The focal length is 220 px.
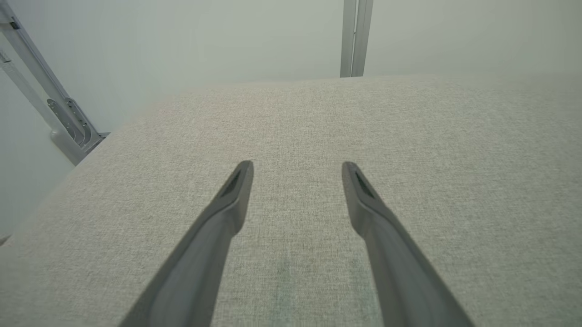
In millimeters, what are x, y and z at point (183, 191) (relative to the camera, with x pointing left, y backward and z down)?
(102, -209, 35)

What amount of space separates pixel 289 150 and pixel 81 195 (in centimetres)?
22.6

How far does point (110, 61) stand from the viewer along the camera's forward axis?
70.0cm

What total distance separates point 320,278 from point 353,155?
0.120m

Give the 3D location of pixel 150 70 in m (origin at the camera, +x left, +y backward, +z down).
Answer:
(0.465, -0.718, -0.278)

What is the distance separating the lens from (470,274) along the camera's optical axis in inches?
5.42

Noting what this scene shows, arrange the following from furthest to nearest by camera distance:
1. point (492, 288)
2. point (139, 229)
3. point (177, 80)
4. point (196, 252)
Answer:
1. point (177, 80)
2. point (139, 229)
3. point (492, 288)
4. point (196, 252)

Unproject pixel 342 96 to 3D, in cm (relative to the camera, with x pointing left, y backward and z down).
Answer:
(-7.4, -32.1, -8.5)

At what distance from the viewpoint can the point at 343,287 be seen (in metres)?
0.140

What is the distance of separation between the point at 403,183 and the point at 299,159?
97 mm

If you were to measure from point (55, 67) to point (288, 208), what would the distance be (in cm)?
102.6

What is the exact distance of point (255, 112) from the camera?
0.309 meters

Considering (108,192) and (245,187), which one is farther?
(108,192)

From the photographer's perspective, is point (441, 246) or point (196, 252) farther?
point (441, 246)

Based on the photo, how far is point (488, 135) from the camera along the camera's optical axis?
22.7 cm

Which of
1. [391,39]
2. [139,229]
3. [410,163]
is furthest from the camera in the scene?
[391,39]

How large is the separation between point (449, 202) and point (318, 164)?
0.369 ft

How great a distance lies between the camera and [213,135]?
0.899 ft

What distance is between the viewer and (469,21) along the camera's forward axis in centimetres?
57.6

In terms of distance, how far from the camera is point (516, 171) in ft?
0.621

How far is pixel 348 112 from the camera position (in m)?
0.282

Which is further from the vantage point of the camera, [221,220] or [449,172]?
[449,172]

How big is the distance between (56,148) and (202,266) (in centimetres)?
81.7
